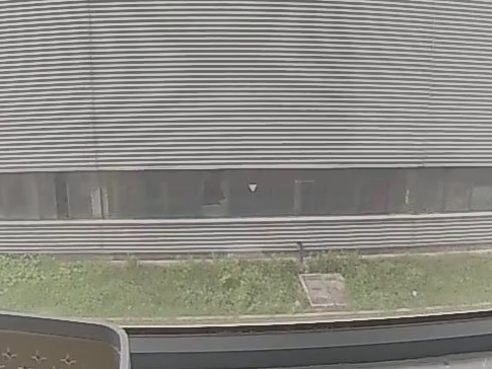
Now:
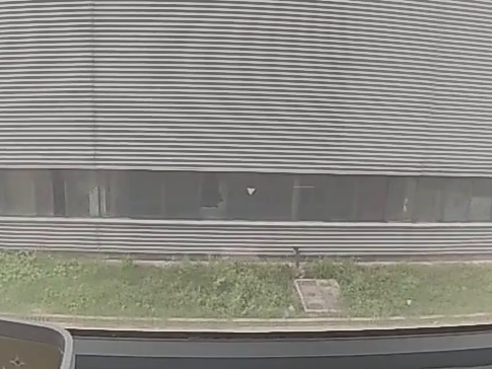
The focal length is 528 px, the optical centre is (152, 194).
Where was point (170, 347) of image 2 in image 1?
[201, 342]
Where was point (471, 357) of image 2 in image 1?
out of view
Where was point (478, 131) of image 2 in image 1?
out of view
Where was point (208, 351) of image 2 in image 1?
[238, 344]
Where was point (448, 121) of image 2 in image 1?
[465, 111]
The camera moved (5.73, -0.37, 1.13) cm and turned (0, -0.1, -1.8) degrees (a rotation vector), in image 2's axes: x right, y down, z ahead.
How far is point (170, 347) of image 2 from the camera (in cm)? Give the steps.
In image 1: (201, 342)
Lens distortion: small
Without the rotation = (201, 342) rotated by (0, 0.1, 1.8) degrees = (197, 344)
Parallax in x = 197 - 170 = 27 px
Pixels from centre = 197 - 152 = 45 px
Depth = (focal length * move right - pixels from centre * move ahead) / parallax = (528 * 5.73 - 45 * 1.13) / 27 = (3025.44 - 50.85) / 27 = 2974.59 / 27 = 110.2 cm
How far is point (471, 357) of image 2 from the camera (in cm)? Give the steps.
In image 1: out of view, so can't triangulate
Estimated depth: about 106.4 cm
